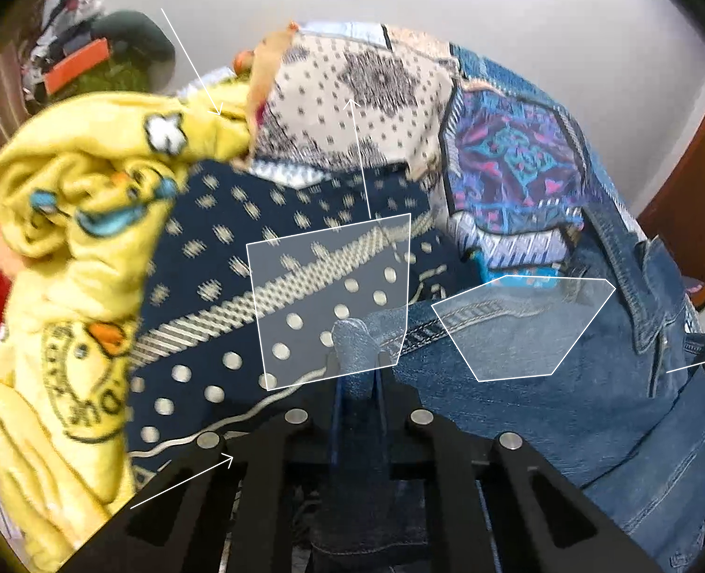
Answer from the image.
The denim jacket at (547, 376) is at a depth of 12 centimeters.
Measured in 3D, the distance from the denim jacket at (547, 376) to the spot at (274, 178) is 26 centimeters.
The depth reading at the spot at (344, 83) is 26 centimeters.
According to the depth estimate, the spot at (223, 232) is 16 centimeters from the camera.
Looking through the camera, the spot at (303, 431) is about 7 centimeters away.
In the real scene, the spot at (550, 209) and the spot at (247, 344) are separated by 29 centimeters, point to point.
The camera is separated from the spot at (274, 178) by 25 centimeters.
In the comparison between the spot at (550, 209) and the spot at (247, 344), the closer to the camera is the spot at (247, 344).
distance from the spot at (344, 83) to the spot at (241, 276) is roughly 25 centimeters
